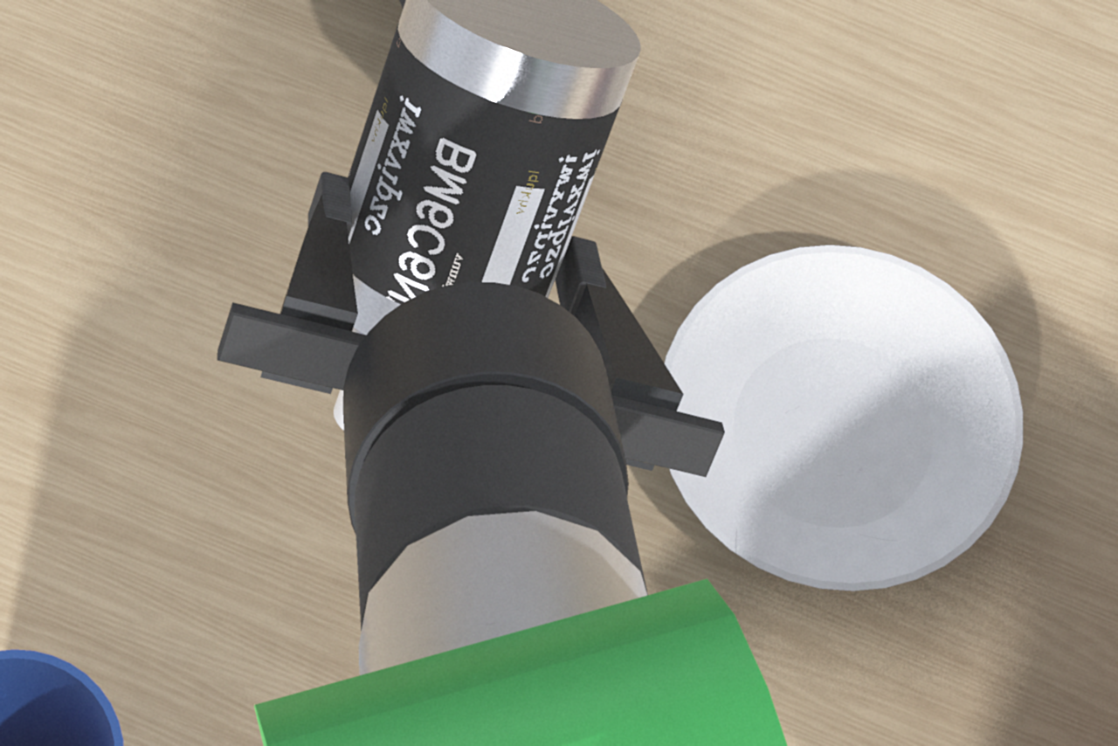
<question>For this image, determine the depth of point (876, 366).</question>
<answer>105.0 centimeters</answer>
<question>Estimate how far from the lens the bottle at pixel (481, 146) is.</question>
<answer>69.9 centimeters</answer>
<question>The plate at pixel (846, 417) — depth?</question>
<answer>104.2 centimeters</answer>
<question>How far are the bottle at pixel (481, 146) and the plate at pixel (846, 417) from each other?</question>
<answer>37.6 centimeters</answer>
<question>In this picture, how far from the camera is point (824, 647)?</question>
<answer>101.2 centimeters</answer>
